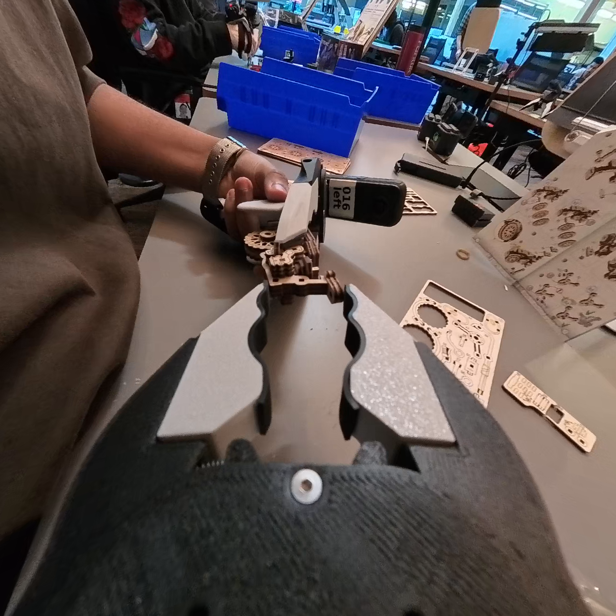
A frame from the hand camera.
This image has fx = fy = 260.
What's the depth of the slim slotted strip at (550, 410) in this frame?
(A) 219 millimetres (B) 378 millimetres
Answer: (A) 219 millimetres
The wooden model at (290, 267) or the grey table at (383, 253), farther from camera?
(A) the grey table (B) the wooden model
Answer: (A) the grey table
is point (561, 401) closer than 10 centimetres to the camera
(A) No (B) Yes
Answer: (A) No
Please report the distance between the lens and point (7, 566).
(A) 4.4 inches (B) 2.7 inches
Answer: (A) 4.4 inches
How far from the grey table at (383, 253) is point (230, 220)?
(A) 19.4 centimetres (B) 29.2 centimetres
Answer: (A) 19.4 centimetres
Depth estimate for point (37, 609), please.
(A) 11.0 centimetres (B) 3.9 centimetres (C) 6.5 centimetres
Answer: (B) 3.9 centimetres
